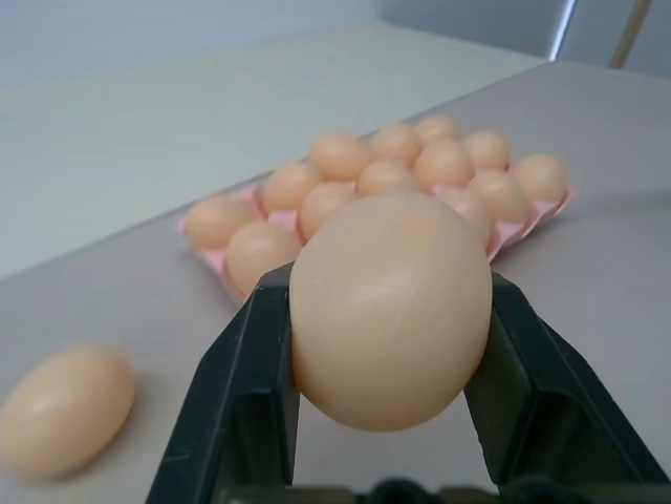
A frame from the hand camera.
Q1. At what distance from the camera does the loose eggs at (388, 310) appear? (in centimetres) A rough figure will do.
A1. Approx. 7 cm

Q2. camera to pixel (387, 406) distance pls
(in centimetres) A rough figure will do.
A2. Approx. 7 cm

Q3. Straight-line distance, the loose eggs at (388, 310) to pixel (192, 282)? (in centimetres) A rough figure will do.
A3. Approx. 19 cm

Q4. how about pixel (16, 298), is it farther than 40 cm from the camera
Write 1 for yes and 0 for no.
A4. 0

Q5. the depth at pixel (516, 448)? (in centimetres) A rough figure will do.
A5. Approx. 7 cm

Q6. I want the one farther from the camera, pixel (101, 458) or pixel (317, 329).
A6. Pixel (101, 458)

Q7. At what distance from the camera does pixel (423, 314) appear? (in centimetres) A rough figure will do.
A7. Approx. 7 cm

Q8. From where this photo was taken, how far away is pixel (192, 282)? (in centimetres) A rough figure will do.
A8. Approx. 23 cm

